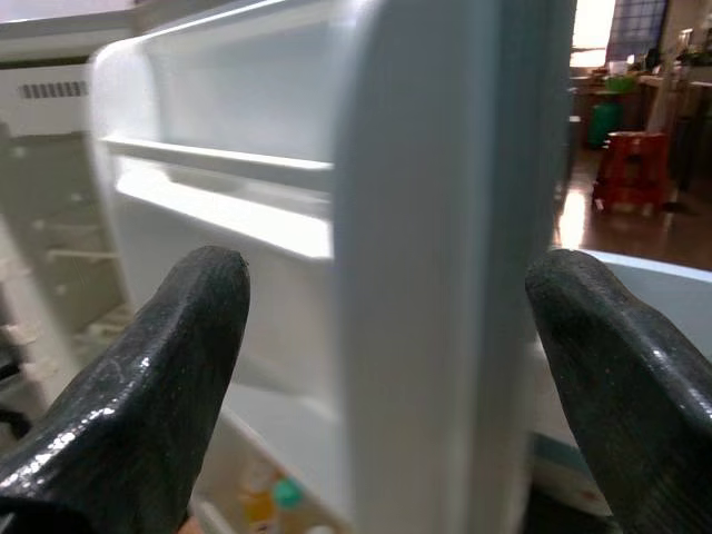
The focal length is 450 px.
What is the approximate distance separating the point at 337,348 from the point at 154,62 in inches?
13.91

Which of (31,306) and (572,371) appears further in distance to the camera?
(31,306)

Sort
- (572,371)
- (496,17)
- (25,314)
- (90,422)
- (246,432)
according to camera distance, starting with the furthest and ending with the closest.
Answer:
(25,314), (246,432), (496,17), (572,371), (90,422)

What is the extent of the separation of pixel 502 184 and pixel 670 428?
0.154m

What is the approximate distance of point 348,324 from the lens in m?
0.212

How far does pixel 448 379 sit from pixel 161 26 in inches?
15.49

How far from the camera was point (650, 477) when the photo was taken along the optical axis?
0.216ft

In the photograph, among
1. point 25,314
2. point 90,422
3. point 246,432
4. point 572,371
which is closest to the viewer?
point 90,422

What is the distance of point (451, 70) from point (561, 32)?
0.213 ft

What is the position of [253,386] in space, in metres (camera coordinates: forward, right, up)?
(0.462, -0.103, -0.126)

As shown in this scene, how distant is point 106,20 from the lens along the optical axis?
1.713 ft

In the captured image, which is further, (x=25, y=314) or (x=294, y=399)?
(x=25, y=314)

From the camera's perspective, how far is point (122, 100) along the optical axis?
414 mm

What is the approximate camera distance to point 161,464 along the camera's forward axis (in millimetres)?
63

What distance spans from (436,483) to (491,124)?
0.212m

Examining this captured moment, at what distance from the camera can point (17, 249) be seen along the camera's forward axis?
74.9cm

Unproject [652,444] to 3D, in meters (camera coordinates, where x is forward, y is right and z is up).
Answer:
(0.065, 0.044, -0.026)

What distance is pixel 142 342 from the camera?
65mm

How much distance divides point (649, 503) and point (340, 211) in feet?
0.483

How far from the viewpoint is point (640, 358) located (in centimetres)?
6.7

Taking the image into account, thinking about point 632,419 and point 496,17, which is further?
point 496,17

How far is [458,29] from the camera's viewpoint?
17.3 centimetres

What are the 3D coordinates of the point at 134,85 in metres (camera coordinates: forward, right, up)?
(0.415, -0.203, 0.166)
